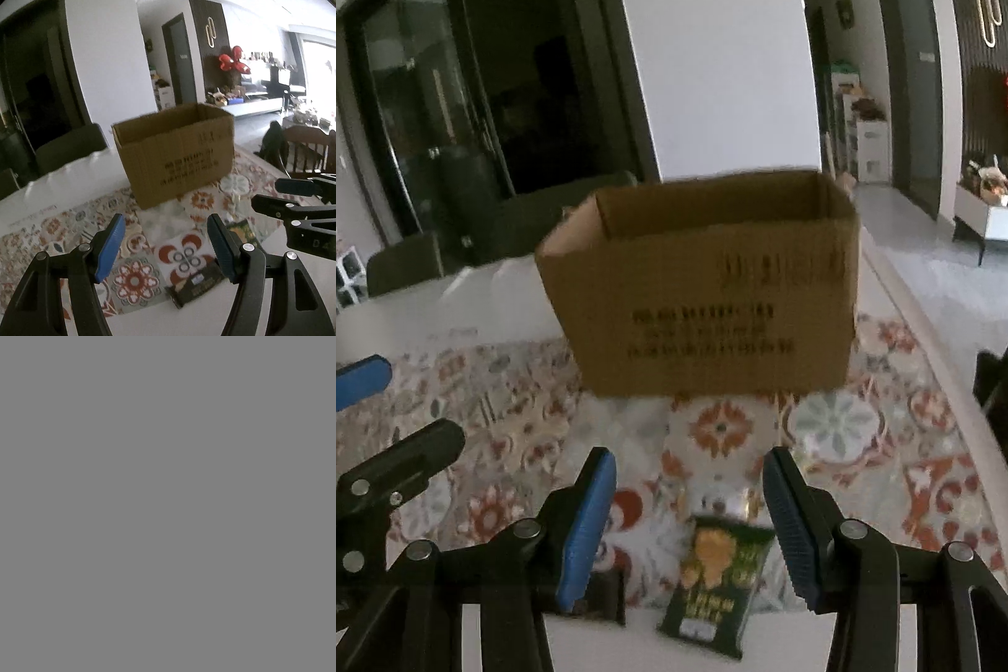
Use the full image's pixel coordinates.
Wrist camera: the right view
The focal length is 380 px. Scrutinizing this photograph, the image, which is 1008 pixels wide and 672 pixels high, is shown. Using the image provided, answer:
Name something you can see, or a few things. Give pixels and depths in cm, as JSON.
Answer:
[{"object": "green snack packet", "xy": [720, 582], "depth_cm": 18.7}]

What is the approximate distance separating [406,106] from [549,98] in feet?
2.555

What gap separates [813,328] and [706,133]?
46.56 inches

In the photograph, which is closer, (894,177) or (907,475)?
(907,475)

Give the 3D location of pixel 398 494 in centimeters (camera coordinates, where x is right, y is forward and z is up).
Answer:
(-9.0, 9.3, -5.0)

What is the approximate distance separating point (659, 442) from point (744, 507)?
9.1 cm

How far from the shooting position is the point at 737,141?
121.1 centimetres

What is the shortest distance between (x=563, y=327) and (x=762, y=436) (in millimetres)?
180

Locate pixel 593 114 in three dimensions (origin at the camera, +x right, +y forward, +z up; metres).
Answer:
(-0.335, 1.379, 0.924)

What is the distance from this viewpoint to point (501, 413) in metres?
0.364

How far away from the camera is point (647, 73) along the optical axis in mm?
1088

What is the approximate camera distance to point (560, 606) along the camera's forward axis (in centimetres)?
6.1

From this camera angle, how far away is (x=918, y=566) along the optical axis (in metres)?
0.061

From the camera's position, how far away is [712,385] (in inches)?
12.48

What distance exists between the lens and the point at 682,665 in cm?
15.7

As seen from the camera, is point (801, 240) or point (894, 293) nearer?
point (801, 240)

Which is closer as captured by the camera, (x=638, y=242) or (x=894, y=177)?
(x=638, y=242)

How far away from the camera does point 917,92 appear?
6.697 ft
